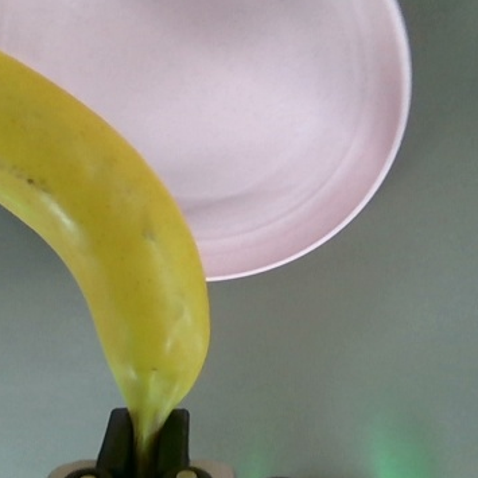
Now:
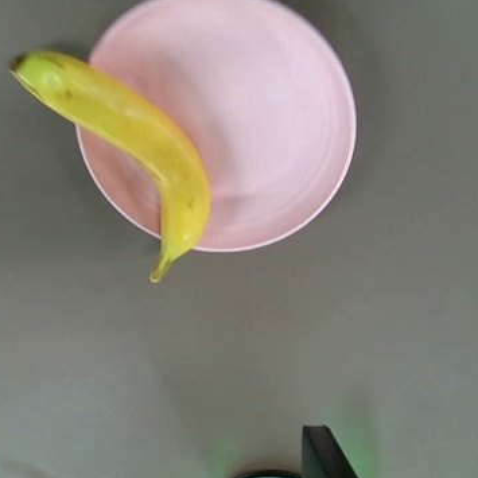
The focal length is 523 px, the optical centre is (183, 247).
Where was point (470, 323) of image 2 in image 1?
out of view
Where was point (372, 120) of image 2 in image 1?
[433, 58]
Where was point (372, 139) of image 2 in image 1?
[433, 89]
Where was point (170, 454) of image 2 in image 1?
out of view
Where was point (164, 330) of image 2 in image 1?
hidden
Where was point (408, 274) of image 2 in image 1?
out of view
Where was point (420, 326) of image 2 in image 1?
out of view
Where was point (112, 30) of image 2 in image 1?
out of view
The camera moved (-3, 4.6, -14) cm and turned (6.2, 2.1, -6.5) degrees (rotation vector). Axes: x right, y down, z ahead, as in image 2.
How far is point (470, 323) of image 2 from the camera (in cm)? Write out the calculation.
In image 1: out of view, so can't triangulate
Depth ≈ 45.7 cm
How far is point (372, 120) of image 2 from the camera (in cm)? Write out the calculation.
In image 1: (433, 58)
Lens distortion: small
Corrected for the turn = (433, 58) rotated by (-6.2, -2.1, 6.5) degrees = (419, 149)
Disparity in x = 419 - 372 = 47 px
Pixels from centre = 419 - 183 = 236 px
Depth = (focal length * move right - pixels from centre * move ahead) / disparity = (523 * (-3) - 236 * (-14)) / 47 = (-1569 - (-3304)) / 47 = 1735 / 47 = 36.9 cm
